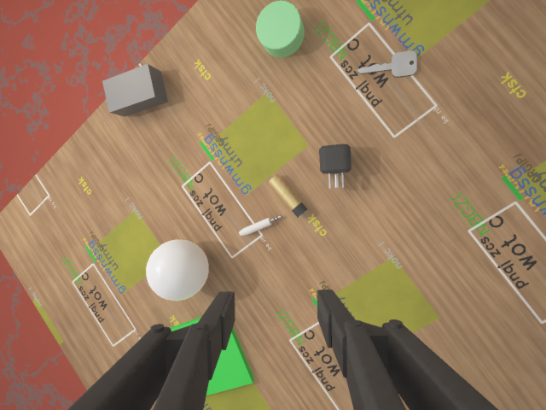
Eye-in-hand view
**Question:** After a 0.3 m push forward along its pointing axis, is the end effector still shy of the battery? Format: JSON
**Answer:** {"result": false}

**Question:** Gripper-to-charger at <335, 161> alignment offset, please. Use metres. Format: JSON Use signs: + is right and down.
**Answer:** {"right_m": 0.058, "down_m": -0.088}

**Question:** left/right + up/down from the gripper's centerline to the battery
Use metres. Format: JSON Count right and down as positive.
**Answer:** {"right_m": 0.014, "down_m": -0.055}

